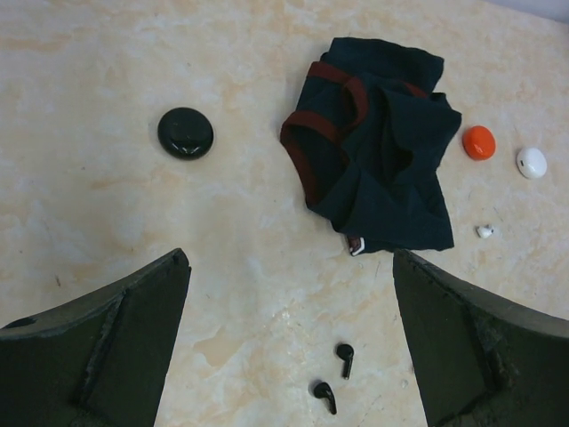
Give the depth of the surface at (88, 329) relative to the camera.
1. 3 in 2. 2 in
1
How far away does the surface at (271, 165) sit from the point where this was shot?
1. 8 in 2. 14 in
2
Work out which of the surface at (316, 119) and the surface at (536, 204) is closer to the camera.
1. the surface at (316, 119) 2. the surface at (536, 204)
1
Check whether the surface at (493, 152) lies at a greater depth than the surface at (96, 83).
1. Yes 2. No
1
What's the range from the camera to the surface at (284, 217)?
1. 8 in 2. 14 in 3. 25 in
2
